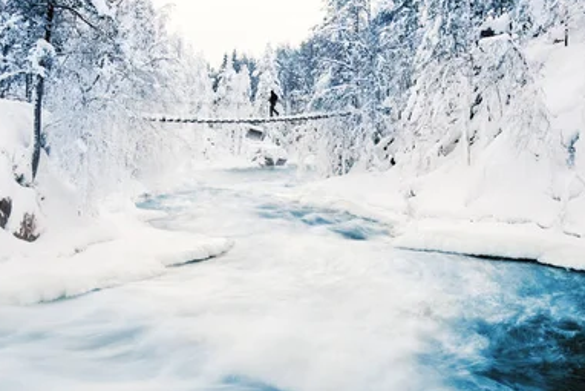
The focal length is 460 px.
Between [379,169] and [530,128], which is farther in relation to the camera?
[379,169]

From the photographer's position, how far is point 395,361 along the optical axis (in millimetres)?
5996

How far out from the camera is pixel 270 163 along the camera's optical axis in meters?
50.0

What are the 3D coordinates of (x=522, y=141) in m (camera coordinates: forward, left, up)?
(13.89, -6.56, 1.53)

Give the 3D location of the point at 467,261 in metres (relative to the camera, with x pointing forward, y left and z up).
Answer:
(10.80, -3.93, -1.49)

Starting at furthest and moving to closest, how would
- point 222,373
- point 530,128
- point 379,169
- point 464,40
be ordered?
1. point 379,169
2. point 464,40
3. point 530,128
4. point 222,373

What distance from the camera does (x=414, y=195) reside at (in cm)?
1724

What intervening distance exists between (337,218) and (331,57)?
518 inches

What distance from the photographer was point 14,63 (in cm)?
1577

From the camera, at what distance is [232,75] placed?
226 feet

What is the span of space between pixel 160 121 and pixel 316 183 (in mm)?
11761

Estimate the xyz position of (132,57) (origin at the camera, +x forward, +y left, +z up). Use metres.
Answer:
(12.62, 4.50, 3.87)

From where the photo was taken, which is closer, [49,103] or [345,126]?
[49,103]

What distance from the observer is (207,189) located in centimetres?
2767

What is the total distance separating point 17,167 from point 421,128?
14.9m

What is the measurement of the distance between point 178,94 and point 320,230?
36.4 feet

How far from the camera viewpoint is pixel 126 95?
12.4 metres

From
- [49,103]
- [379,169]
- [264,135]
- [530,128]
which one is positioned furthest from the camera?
[264,135]

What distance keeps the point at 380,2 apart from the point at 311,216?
1294 centimetres

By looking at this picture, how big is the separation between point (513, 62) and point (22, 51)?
15.6 m

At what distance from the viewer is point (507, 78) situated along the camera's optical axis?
612 inches

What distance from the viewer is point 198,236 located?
1236 centimetres

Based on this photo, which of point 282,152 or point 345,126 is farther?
point 282,152
